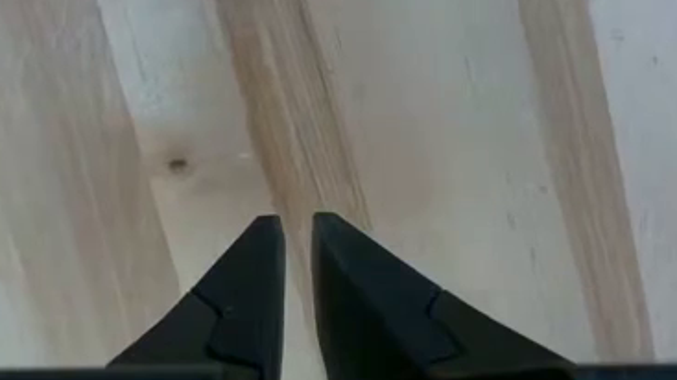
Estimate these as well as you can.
(1) Distance of the surface at (x=369, y=76) relative to the surface at (x=517, y=231)?
(a) 91 mm
(b) 29 mm
(c) 62 mm
(d) 43 mm
Solution: (c) 62 mm
(2) Judge whether the surface at (x=85, y=10) lies more than 300 mm away from the camera.
(a) No
(b) Yes
Solution: (a) No
(3) What is the distance between the camera and the surface at (x=517, y=231)?
(a) 95 mm
(b) 356 mm
(c) 184 mm
Solution: (c) 184 mm
